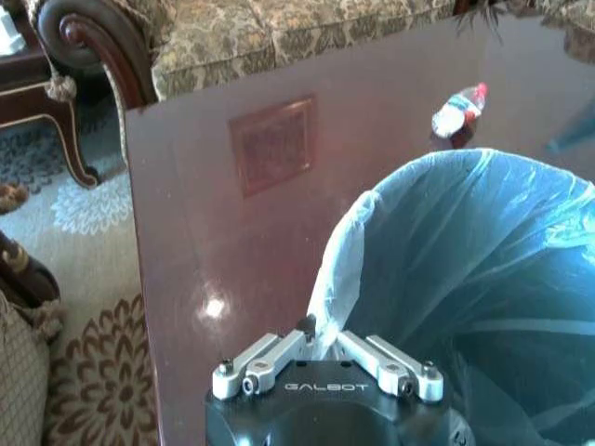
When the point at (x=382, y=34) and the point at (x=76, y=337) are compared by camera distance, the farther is the point at (x=382, y=34).
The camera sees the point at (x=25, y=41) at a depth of 111.0 cm.
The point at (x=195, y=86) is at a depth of 126.0 cm.
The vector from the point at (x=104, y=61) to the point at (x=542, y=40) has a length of 169.8 cm.
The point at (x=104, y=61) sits 114.5 cm from the camera.
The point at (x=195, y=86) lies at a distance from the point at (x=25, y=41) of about 60.3 cm.
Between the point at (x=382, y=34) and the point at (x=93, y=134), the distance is 162.5 cm.
